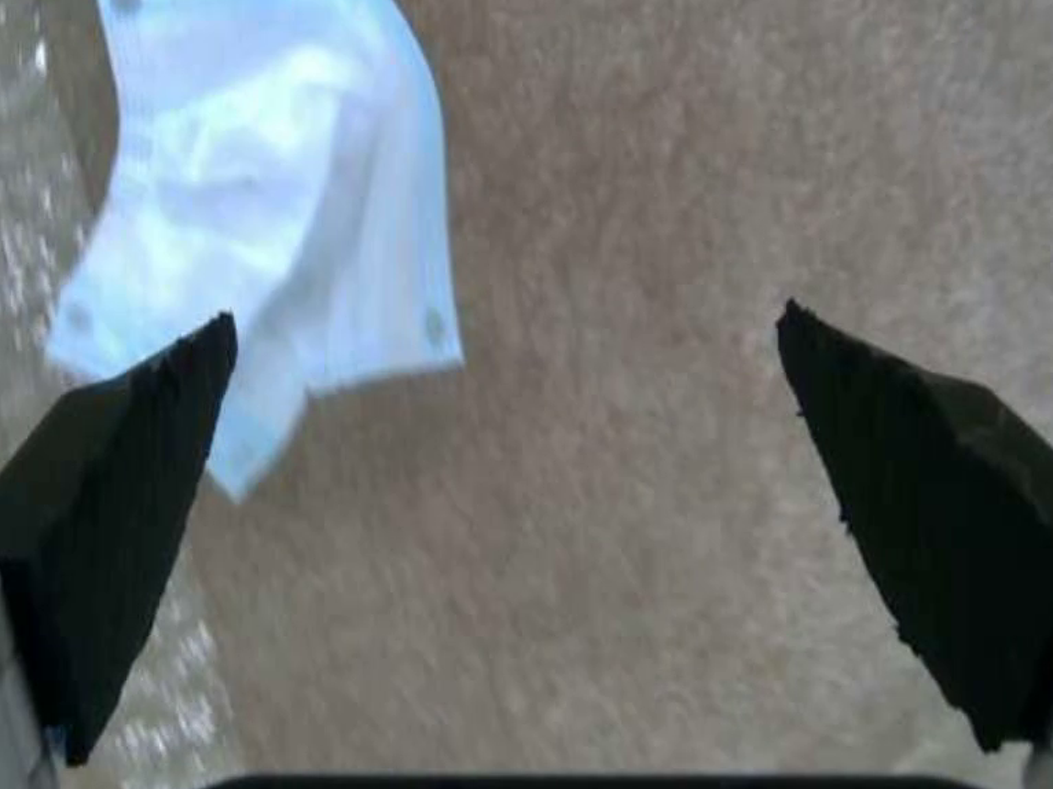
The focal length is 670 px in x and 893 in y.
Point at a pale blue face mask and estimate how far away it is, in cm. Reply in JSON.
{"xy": [279, 199], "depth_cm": 21.1}
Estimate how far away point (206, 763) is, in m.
0.263
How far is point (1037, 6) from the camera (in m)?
0.398
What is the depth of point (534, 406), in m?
0.301
